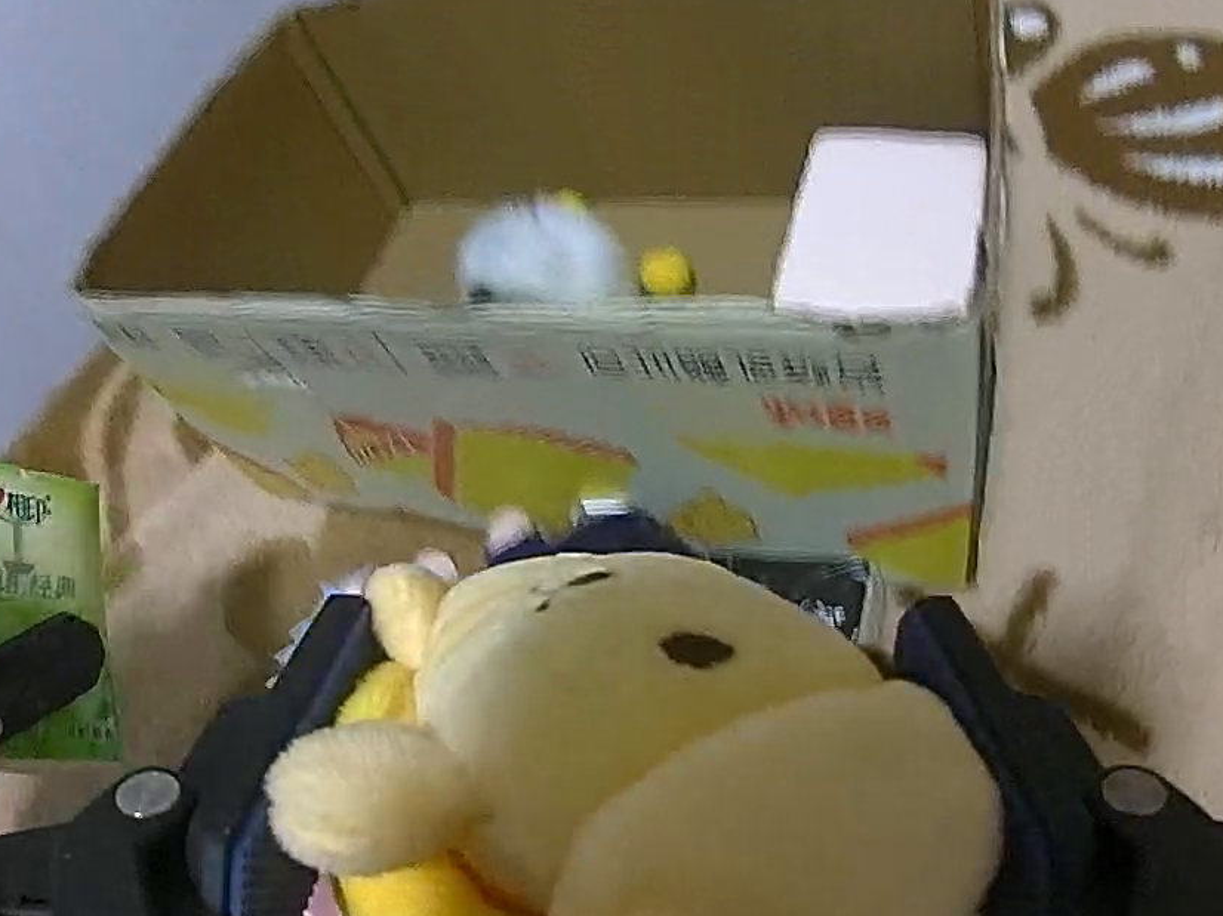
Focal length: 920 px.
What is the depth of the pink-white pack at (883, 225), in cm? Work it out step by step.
Actual size ~ 4.9 cm
Edges: (791, 218), (980, 233)
Size in the image = sqrt((980 - 791)**2 + (233 - 218)**2) = 190 px
Distance = focal length * actual size / size in the image = 920 * 4.9 / 190 = 23.7 cm
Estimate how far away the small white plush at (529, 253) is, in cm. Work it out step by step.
Actual size ~ 5.4 cm
Edges: (456, 253), (624, 253)
Size in the image = 624 - 456 = 168 px
Distance = focal length * actual size / size in the image = 920 * 5.4 / 168 = 29.6 cm
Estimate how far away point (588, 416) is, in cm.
19.1
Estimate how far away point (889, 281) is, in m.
0.216
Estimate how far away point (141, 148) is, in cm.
103.4
